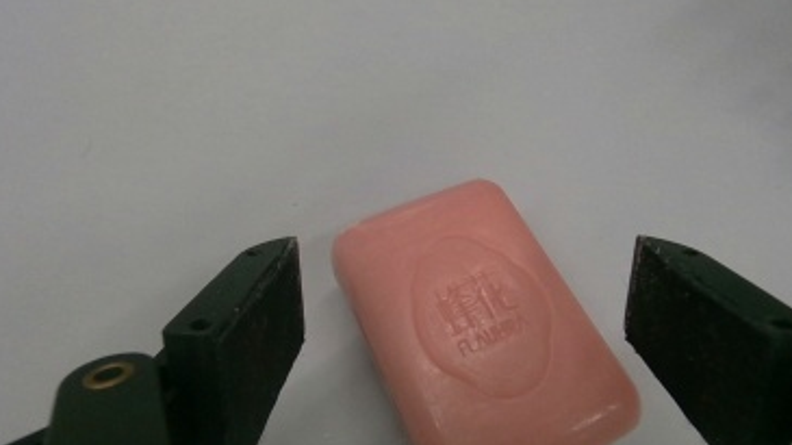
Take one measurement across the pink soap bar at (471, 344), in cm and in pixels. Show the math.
Real size ≈ 5.0 cm
Endpoints: (387, 383), (573, 299)
Apparent size = √((573 − 387)² + (383 − 299)²) = 204 px
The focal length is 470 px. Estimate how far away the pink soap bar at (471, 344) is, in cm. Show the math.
Depth = focal length × real size ÷ apparent size = 470 × 5.0 ÷ 204 = 11.5 cm
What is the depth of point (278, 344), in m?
0.084
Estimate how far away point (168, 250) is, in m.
0.151
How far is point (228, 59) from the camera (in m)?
0.195
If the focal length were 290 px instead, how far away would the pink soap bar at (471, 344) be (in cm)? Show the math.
Depth = focal length × real size ÷ apparent size = 290 × 5.0 ÷ 204 = 7.1 cm
